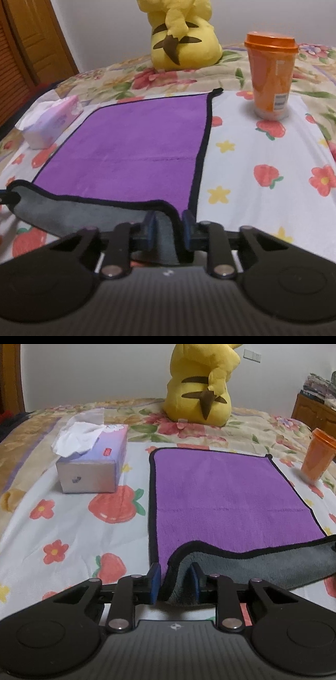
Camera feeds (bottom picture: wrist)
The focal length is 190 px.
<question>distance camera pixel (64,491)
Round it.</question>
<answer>~26 cm</answer>
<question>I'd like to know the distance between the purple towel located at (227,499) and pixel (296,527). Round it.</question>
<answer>~12 cm</answer>
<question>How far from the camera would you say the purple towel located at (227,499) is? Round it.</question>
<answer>~28 cm</answer>
